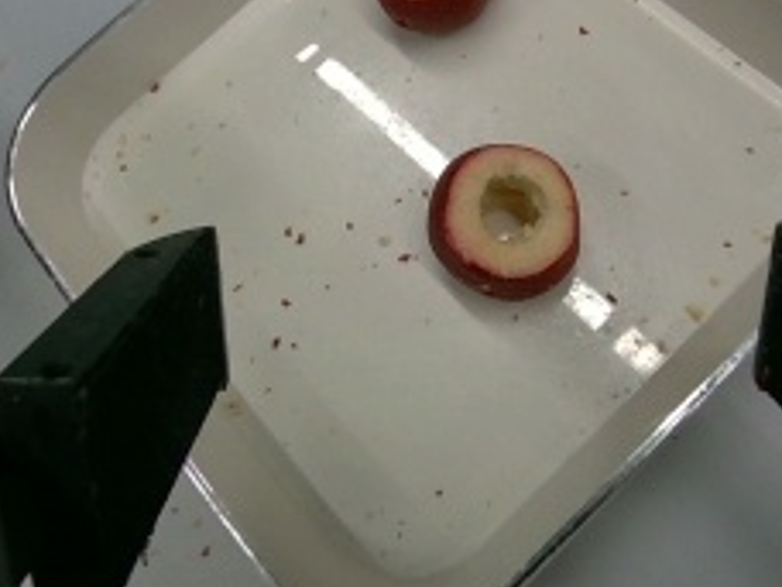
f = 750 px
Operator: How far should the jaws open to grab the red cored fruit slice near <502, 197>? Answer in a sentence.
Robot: From the image, the width of the red cored fruit slice near <502, 197> is estimated at 28 mm.
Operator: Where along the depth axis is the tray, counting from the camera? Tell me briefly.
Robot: From the lens, the tray is about 151 mm away.
